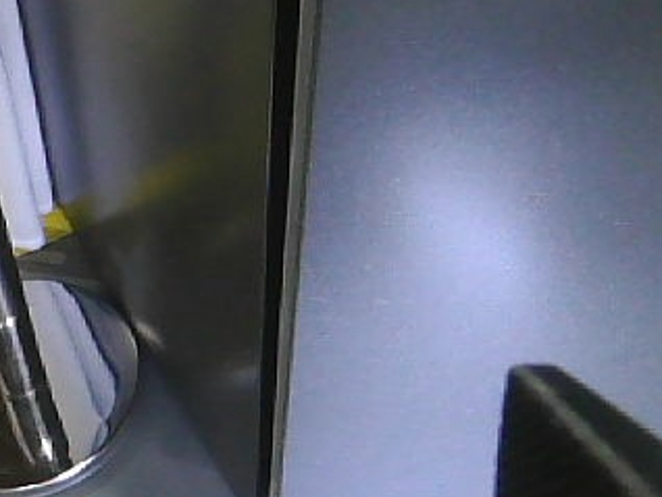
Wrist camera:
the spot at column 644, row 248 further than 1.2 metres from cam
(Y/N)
N
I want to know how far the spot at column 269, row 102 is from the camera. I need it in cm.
66.8 centimetres
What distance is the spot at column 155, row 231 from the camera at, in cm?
104.1 centimetres
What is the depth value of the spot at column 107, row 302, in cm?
135.9 centimetres
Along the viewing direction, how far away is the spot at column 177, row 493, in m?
1.229 metres
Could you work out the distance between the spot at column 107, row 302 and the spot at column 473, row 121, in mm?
838 millimetres
